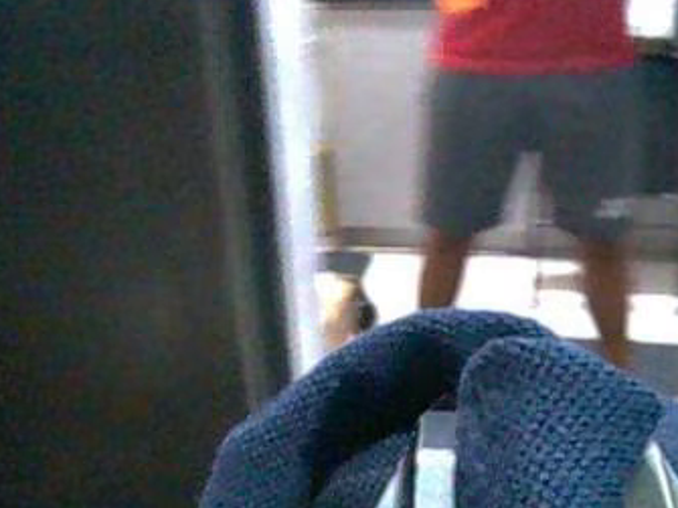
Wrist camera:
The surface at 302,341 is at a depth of 1.38 m.
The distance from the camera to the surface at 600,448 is 0.07 m.
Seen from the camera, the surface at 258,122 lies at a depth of 1.18 m.
